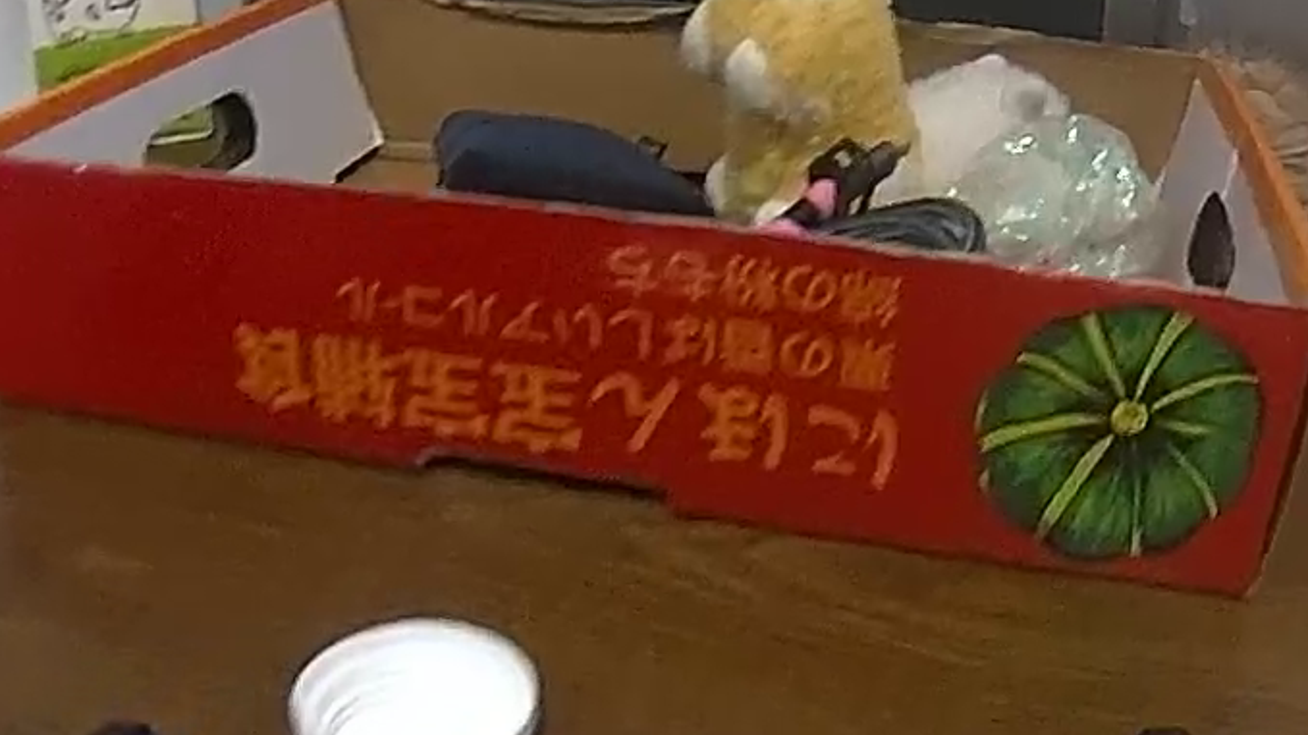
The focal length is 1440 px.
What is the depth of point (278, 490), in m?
0.326
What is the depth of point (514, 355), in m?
0.309
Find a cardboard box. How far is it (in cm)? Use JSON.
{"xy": [296, 294], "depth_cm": 31.6}
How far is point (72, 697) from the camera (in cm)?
25.6
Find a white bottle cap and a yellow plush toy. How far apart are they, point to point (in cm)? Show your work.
White bottle cap: at (413, 720), depth ≈ 23.1 cm
Yellow plush toy: at (799, 41), depth ≈ 38.4 cm
Gap across the image ≈ 17.1 cm
Depth gap = 38.4 - 23.1 = 15.3 cm
Straight-line distance = sqrt(gap across the image^2 + depth gap^2) = sqrt(17.1^2 + 15.3^2) = 22.9 cm
